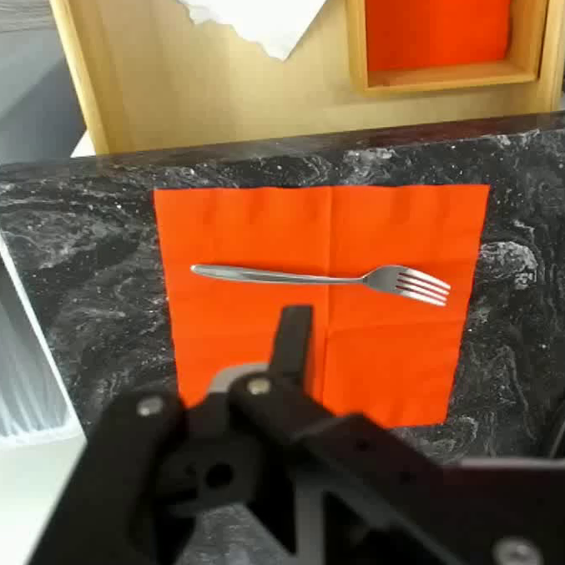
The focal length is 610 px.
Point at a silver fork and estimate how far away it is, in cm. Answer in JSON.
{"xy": [398, 279], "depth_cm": 49.2}
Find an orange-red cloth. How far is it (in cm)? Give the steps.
Location: (339, 232)
Opposite edges: (169, 307), (466, 305)
Size in pixels = sqrt((466 - 169)^2 + (307 - 305)^2) = 297 px
Actual size: about 24.1 cm
Depth = focal length * actual size / size in pixels = 610 * 24.1 / 297 = 49.5 cm
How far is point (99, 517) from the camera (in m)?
0.08
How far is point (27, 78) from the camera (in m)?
0.82
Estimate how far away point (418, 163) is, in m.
0.44
